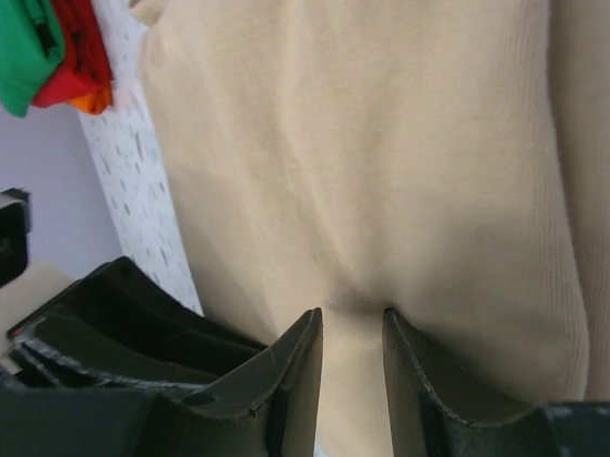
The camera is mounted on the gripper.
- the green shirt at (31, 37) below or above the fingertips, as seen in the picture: above
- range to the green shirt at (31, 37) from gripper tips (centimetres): 35
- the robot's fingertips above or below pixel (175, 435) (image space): above
